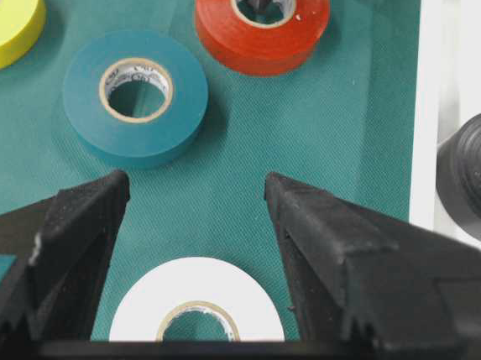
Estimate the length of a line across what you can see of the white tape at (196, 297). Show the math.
Actual size ≈ 6.4 cm
Edges: (122, 299), (269, 298)
Size in the image = √((269 - 122)² + (299 - 298)²) = 147 px
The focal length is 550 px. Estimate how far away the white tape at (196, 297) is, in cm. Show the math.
Depth = focal length · actual size / size in the image = 550 · 6.4 / 147 = 23.9 cm
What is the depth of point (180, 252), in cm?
26.2
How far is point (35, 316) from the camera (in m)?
0.09
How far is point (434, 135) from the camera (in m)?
0.25
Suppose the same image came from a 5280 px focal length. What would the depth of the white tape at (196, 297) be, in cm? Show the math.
Depth = focal length · actual size / size in the image = 5280 · 6.4 / 147 = 229.9 cm
